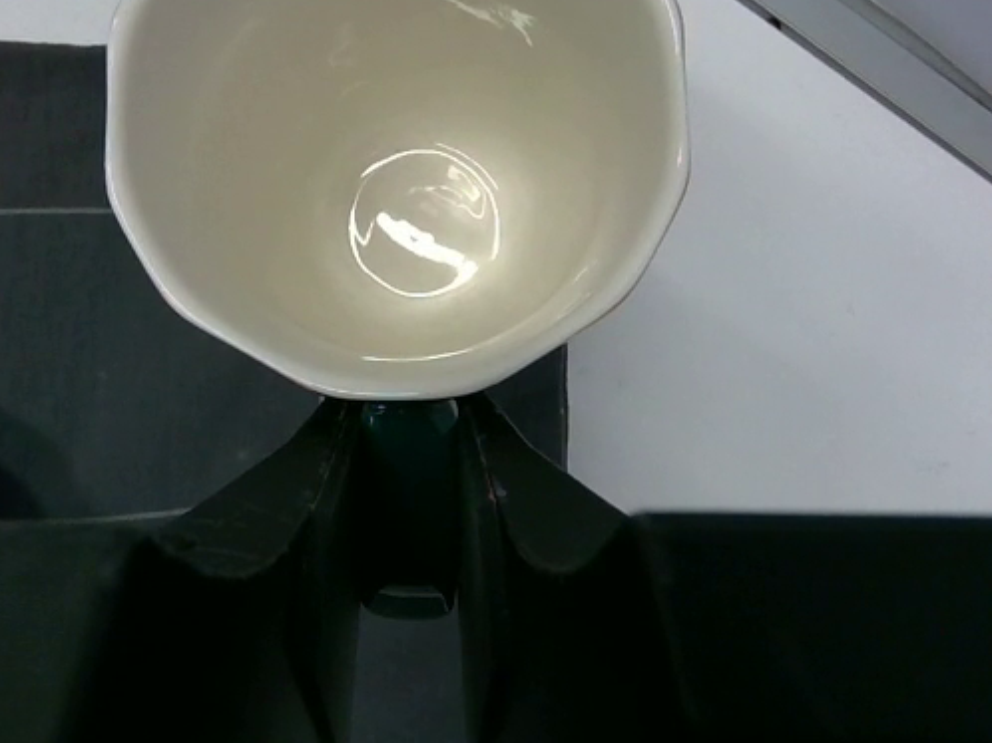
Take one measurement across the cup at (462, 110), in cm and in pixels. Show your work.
Physical span: about 7.7 cm
Edge pixels: (108, 124), (684, 102)
Apparent span = sqrt((684 - 108)^2 + (124 - 102)^2) = 576 px
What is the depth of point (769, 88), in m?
0.268
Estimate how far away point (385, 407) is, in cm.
11.8
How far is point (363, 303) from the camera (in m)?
0.125
